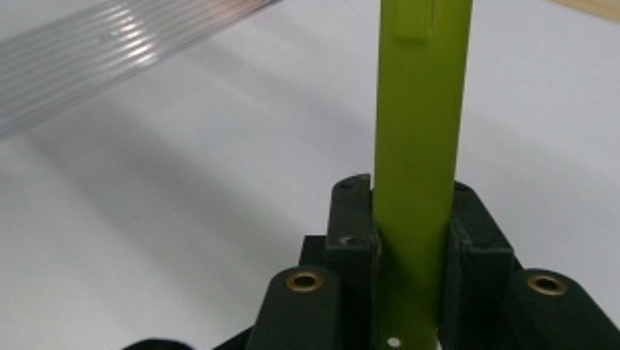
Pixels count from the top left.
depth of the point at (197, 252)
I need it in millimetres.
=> Looks like 198 millimetres.
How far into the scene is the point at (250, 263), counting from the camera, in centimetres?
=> Close to 19.3 centimetres.
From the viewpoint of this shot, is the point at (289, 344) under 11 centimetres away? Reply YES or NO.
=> YES
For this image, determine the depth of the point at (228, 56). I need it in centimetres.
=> Around 30.0 centimetres.
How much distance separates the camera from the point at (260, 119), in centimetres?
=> 25.6 centimetres or so.
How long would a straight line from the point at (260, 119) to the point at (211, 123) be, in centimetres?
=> Somewhere around 2.7 centimetres.
